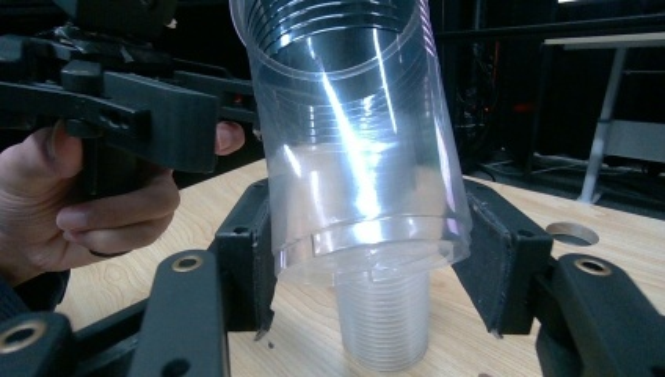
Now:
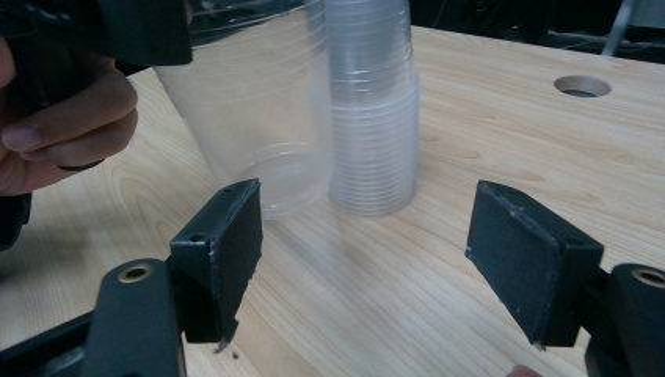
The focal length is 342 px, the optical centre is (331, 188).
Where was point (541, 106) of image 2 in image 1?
hidden
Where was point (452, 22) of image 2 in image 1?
hidden
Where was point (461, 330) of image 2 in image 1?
out of view
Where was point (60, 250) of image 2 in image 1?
out of view
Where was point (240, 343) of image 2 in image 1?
out of view
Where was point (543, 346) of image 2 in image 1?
on the gripper
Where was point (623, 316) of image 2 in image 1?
on the gripper
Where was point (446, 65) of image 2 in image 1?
hidden
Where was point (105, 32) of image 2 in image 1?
on the gripper
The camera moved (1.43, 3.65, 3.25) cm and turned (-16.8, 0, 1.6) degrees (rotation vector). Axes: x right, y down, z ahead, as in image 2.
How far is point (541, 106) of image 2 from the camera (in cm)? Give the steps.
Match in image 1: hidden, so can't triangulate
Depth: about 33.5 cm
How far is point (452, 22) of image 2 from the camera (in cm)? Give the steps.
Match in image 1: hidden, so can't triangulate
Depth: about 151.0 cm
